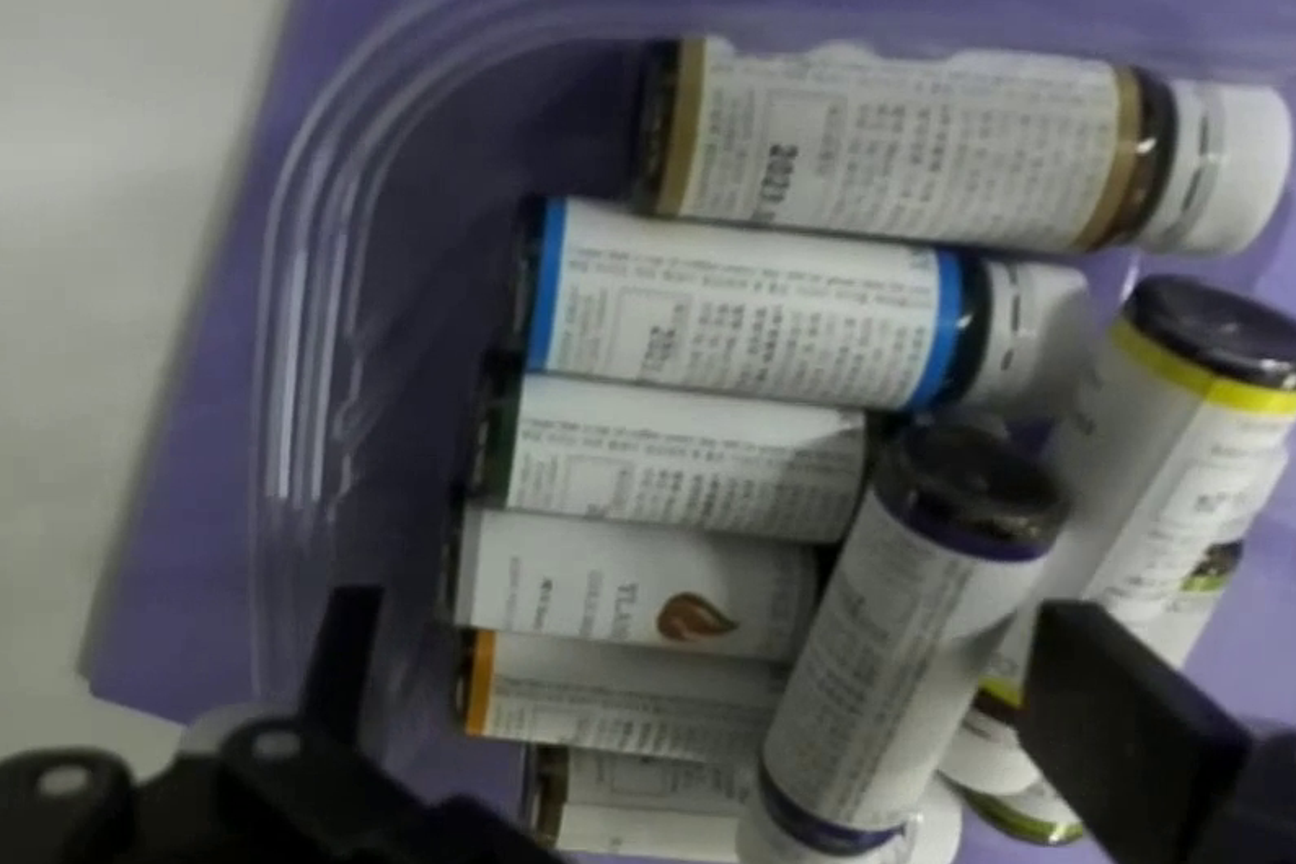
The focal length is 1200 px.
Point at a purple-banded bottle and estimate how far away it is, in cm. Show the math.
Pixel: (890, 659)
Endpoints: (809, 628), (972, 695)
Apparent size = √((972 - 809)² + (695 - 628)²) = 176 px
Actual size ≈ 2.3 cm
Distance = focal length · actual size / apparent size = 1200 · 2.3 / 176 = 15.7 cm
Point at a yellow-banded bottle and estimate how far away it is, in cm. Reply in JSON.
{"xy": [1158, 465], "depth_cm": 14.7}
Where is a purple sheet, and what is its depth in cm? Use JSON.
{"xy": [175, 628], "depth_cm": 23.2}
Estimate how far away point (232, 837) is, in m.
0.111
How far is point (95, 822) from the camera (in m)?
0.102
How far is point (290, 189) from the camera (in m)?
0.181
